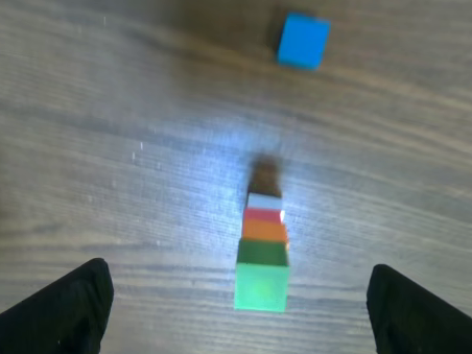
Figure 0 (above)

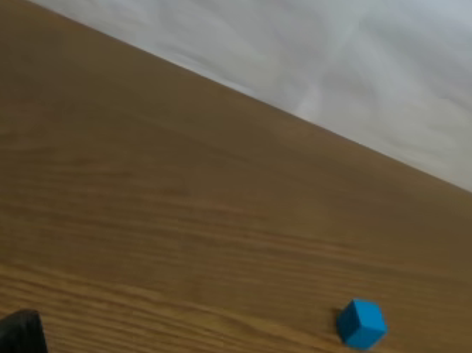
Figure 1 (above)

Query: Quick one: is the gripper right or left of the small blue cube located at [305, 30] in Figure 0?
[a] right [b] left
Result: [b] left
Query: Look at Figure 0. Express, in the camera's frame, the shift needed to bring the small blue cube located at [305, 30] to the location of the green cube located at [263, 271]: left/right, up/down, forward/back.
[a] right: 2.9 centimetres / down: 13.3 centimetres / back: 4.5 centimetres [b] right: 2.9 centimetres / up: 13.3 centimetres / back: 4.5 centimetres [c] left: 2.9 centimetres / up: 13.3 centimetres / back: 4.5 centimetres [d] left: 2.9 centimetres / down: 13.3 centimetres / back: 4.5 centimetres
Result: [d] left: 2.9 centimetres / down: 13.3 centimetres / back: 4.5 centimetres
